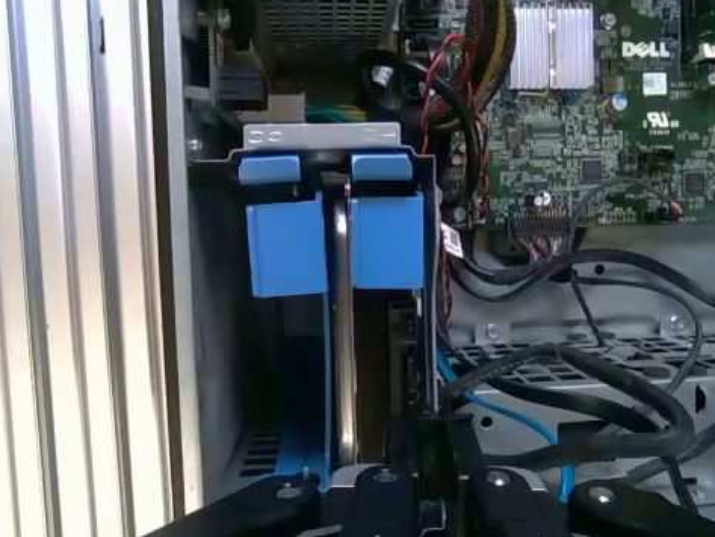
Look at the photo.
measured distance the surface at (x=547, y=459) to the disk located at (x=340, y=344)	69 millimetres
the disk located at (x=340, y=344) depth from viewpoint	177 millimetres
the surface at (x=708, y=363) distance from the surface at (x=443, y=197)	140 millimetres
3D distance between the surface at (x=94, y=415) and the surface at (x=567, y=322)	265 millimetres
